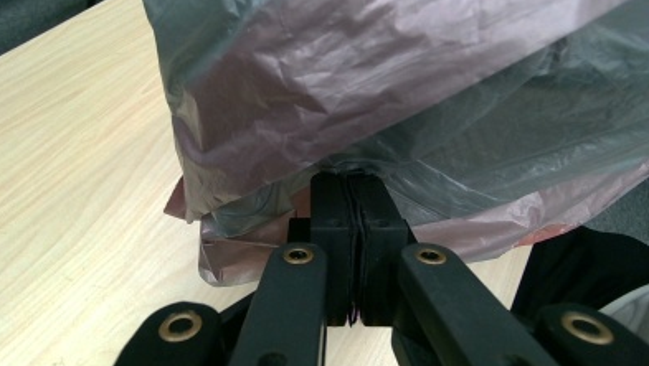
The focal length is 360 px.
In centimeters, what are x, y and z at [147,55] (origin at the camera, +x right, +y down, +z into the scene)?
(-21.6, -15.6, 42.9)

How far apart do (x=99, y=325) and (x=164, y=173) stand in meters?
0.14

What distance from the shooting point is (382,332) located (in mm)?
295

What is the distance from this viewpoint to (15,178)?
1.074 ft

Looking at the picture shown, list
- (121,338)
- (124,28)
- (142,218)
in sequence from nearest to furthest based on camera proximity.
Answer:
(121,338) < (142,218) < (124,28)

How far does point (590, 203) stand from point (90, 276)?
0.34 meters

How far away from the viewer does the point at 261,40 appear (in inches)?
2.92

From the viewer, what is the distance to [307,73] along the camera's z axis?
0.250 feet

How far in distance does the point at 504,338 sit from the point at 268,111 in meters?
0.06

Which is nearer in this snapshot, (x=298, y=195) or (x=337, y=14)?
(x=337, y=14)

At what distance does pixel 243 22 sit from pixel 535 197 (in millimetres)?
129

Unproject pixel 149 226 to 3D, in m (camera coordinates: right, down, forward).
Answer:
(-0.158, 0.039, 0.317)

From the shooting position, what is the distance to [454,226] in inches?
5.72

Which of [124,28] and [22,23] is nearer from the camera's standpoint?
[124,28]

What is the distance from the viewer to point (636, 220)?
3.784ft

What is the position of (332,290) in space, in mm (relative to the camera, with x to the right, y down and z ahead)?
(2, 25, 83)

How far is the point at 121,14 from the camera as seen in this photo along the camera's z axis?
465 mm

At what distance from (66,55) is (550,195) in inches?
20.00

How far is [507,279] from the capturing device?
32.9cm

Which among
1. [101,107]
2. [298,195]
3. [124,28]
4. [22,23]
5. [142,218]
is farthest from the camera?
[22,23]

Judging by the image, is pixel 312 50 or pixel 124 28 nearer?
pixel 312 50

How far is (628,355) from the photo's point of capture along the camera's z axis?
5.3cm

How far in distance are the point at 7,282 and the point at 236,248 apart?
0.27 metres
